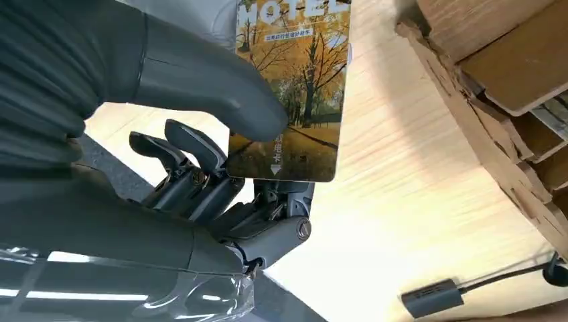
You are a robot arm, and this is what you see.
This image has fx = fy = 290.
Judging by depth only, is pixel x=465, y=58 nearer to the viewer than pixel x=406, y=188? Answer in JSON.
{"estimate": true}
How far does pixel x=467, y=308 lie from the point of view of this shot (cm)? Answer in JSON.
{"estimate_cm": 42.7}
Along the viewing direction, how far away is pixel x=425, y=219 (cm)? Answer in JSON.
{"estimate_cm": 29.4}
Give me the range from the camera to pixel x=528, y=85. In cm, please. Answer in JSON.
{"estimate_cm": 12.2}
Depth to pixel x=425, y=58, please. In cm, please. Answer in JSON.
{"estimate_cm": 17.2}
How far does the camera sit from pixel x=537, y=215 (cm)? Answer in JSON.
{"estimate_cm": 16.6}
